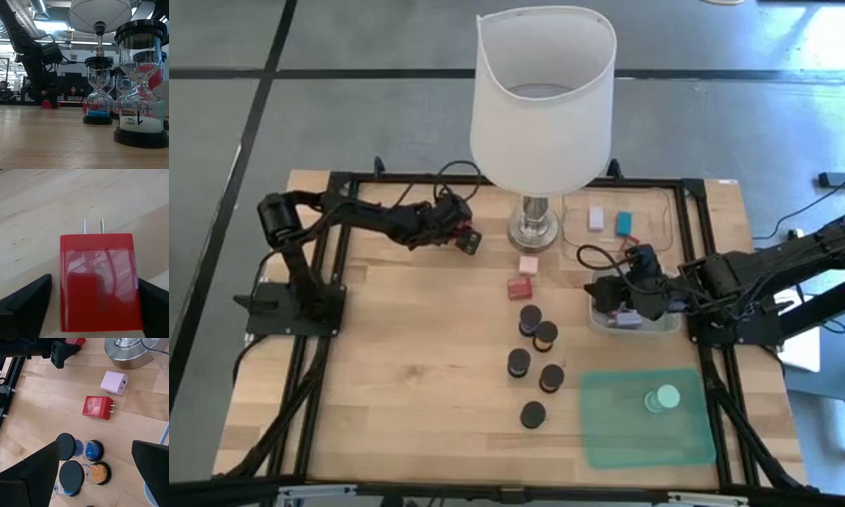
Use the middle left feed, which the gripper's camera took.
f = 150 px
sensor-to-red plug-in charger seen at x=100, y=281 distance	8 cm
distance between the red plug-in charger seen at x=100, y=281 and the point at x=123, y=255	2 cm
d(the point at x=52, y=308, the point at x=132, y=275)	6 cm
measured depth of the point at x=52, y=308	10 cm
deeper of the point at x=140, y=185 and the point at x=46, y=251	the point at x=140, y=185
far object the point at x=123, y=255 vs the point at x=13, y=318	the point at x=123, y=255
